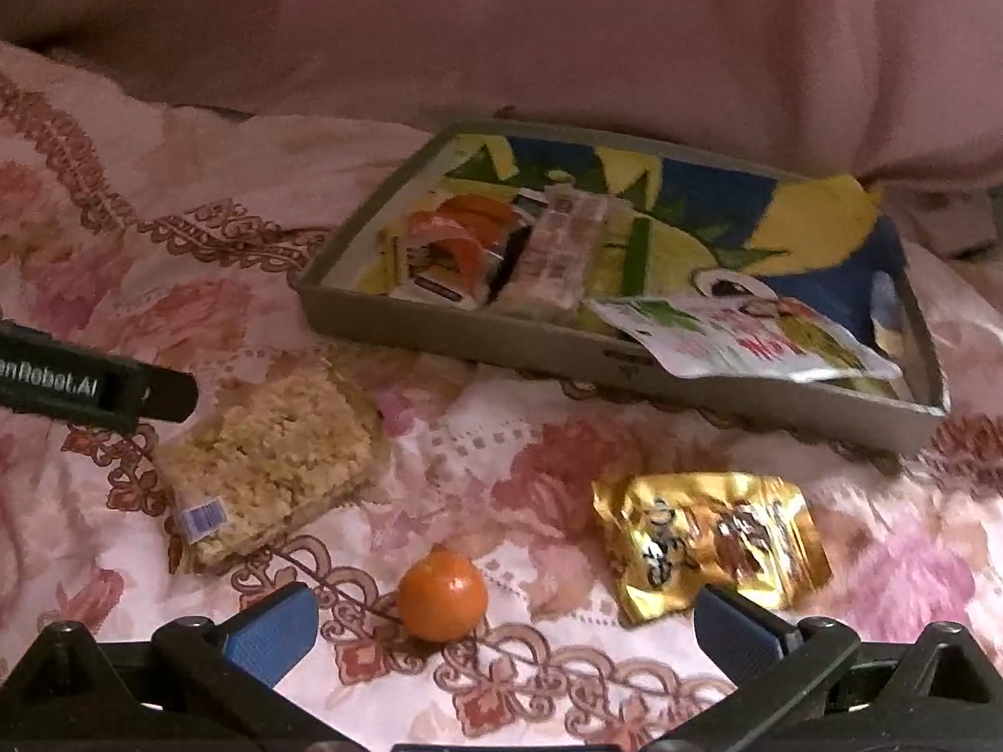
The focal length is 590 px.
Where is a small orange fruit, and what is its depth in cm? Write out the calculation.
Position in the image: (441, 596)
Endpoints: (405, 630), (480, 569)
Span in pixels = √((480 - 405)² + (630 - 569)²) = 97 px
Physical span ≈ 3.6 cm
Depth = focal length · physical span / span in pixels = 590 · 3.6 / 97 = 21.9 cm
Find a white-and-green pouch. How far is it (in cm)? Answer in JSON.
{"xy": [742, 345], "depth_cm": 24.5}
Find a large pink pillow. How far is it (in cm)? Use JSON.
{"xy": [577, 26], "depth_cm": 46.8}
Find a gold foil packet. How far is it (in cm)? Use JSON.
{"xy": [715, 542], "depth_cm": 22.5}
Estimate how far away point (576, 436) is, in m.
0.272
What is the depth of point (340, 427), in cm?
25.2
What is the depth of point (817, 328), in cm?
28.6
